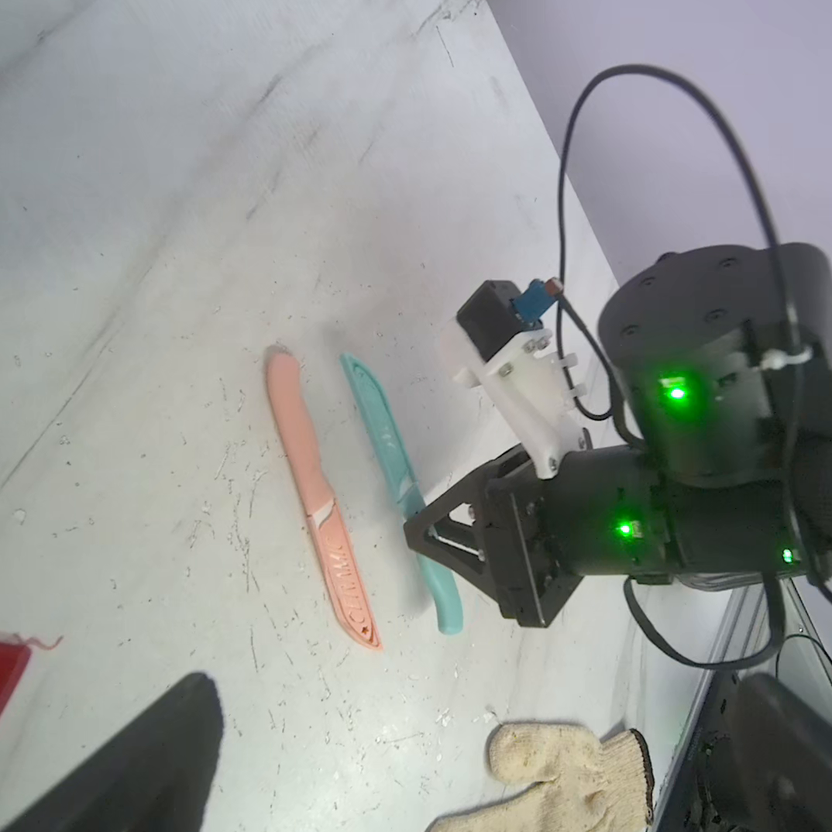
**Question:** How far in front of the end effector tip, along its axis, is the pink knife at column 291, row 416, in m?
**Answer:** 0.203 m forward.

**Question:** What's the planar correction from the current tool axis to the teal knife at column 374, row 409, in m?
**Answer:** 0.072 m left / 0.067 m down.

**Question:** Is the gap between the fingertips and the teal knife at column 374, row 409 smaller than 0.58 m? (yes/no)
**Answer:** Yes.

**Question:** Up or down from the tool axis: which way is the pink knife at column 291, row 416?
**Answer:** Down.

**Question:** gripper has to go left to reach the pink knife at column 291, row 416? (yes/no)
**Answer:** Yes.

